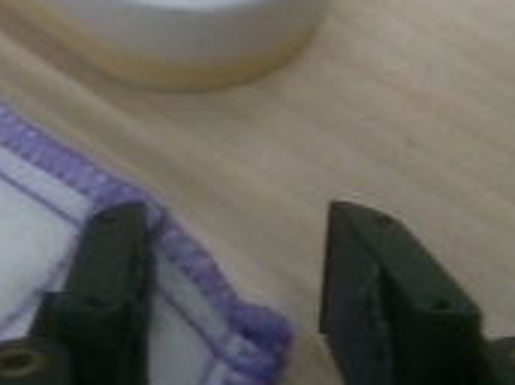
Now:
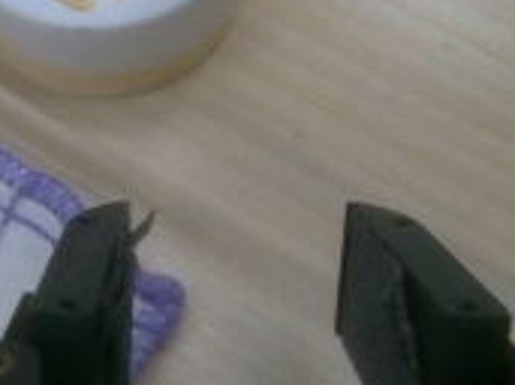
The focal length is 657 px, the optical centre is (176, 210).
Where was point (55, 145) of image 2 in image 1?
[131, 147]
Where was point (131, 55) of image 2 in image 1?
[229, 44]
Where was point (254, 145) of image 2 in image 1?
[361, 153]
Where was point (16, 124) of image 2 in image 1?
[84, 120]
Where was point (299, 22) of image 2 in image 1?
[405, 10]
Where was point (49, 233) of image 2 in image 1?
hidden
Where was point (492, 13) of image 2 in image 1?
out of view
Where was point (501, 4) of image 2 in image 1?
out of view
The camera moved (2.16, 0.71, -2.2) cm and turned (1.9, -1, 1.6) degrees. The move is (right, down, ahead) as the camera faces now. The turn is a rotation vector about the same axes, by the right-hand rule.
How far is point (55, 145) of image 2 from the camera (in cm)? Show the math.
In image 1: (131, 147)
Lens distortion: small
With the camera's turn undone = (131, 147) rotated by (-1.9, 1, -1.6) degrees = (141, 170)
Shift in x = 141 - 55 = 86 px
Pixels from centre = 141 - 176 = -35 px
Depth = (focal length * move right - pixels from centre * move ahead) / shift = (657 * 2.16 - (-35) * (-2.2)) / 86 = (1419.12 - 77) / 86 = 1342.12 / 86 = 15.6 cm
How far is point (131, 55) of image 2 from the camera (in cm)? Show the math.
In image 1: (229, 44)
Lens distortion: small
With the camera's turn undone = (229, 44) rotated by (-1.9, 1, -1.6) degrees = (236, 65)
Shift in x = 236 - 131 = 105 px
Pixels from centre = 236 - 176 = 60 px
Depth = (focal length * move right - pixels from centre * move ahead) / shift = (657 * 2.16 - 60 * (-2.2)) / 105 = (1419.12 - (-132)) / 105 = 1551.12 / 105 = 14.8 cm
